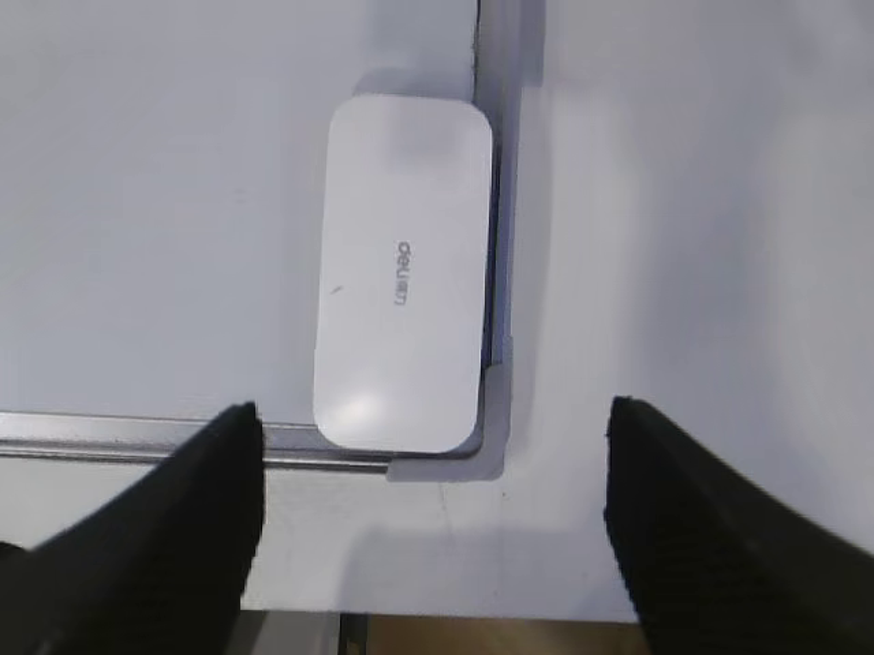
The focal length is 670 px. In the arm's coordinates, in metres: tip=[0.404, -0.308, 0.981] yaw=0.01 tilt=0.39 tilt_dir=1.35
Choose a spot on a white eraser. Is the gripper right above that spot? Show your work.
White eraser: pixel (407, 191)
Going straight down, the gripper lands at: (393, 355)
Error right in the picture ≈ 0.006 m
Error up in the picture ≈ 0.060 m
Picture right, in the arm's axes = (cos(yaw), sin(yaw)) = (cos(0.01), sin(0.01)) = (1.000, 0.010)
Picture up, in the arm's axes = (-sin(yaw), cos(yaw)) = (-0.010, 1.000)
Move = error right · picture right + error up · picture up = 0.006 · (1.000, 0.010) + 0.060 · (-0.010, 1.000) = (0.005, 0.060) m
New position = tip + move = (0.404, -0.308) + (0.005, 0.060) = (0.409, -0.248) m
Distance to move = √(0.005² + 0.060²) = 0.060 m
Lined up (within 0.02 m)? 0.060 ≥ 0.02, so no
